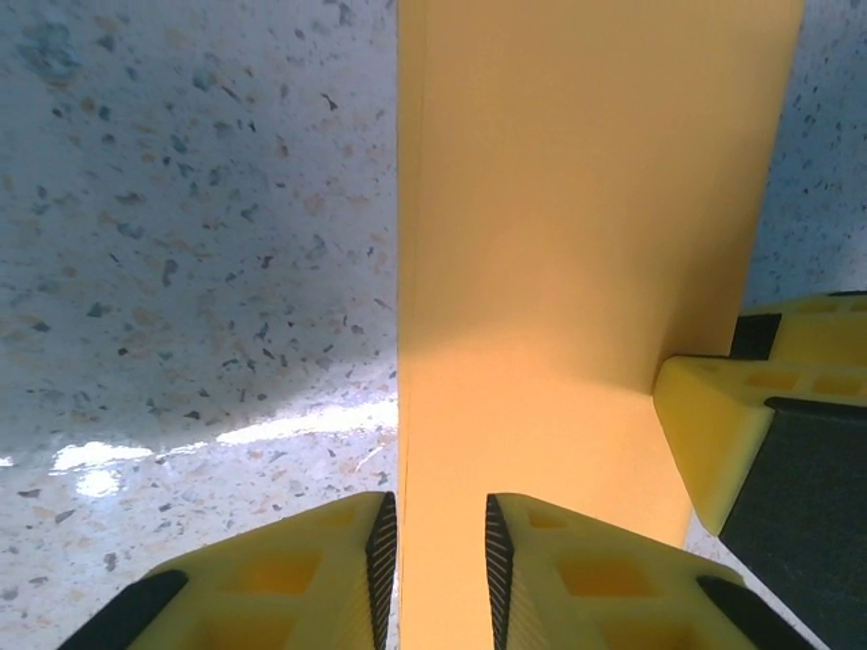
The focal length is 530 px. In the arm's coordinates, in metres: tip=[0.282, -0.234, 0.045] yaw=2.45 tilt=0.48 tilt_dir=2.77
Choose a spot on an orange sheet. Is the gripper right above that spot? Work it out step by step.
Orange sheet: pixel (588, 141)
Where the gripper would land: (374, 427)
Gap right in the image ≈ 0.053 m
Gap up in the image ≈ 0.063 m
Image right, in the arm's axes = (cos(yaw), sin(yaw)) = (cos(2.45), sin(2.45)) = (-0.770, 0.638)
Image up, in the arm's axes = (-sin(yaw), cos(yaw)) = (-0.638, -0.770)
Move = gap right × image right + gap up × image up = 0.053 × (-0.770, 0.638) + 0.063 × (-0.638, -0.770) = (-0.081, -0.015) m
Goal = tip + move = (0.282, -0.234) + (-0.081, -0.015) = (0.201, -0.249) m
Length of the move = √((-0.081)² + (-0.015)²) = 0.082 m
Lined up (within 0.02 m)? 0.082 ≥ 0.02, so no
